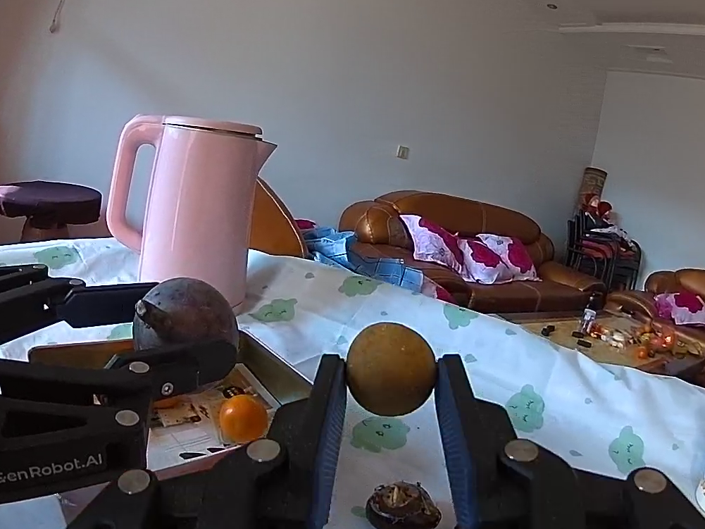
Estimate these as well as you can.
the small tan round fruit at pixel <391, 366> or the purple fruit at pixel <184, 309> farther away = The purple fruit
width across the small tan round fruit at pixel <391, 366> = 0.024 m
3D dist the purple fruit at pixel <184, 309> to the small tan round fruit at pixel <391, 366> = 0.096 m
